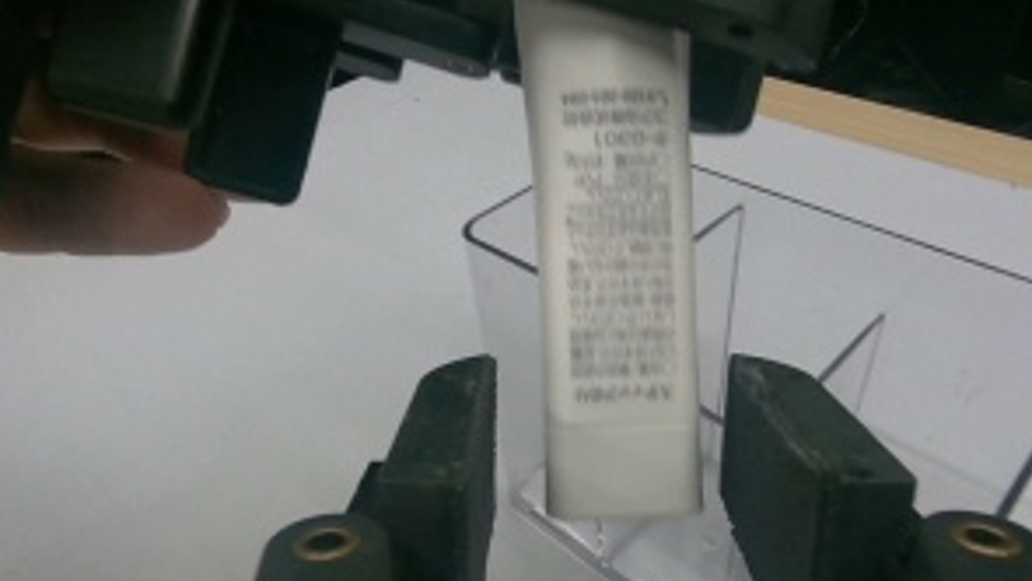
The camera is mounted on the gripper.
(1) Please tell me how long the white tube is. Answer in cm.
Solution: 5.2 centimeters
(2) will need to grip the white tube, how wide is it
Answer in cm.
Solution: 1.6 centimeters
